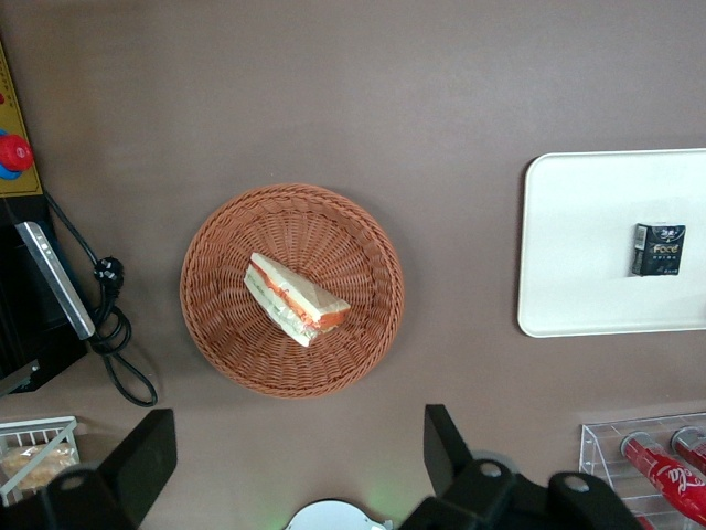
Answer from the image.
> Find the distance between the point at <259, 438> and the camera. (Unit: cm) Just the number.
67.2
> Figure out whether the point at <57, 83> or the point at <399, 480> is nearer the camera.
point at <57, 83>
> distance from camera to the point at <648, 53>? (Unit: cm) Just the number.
56.0
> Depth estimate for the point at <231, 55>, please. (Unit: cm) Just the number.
54.5
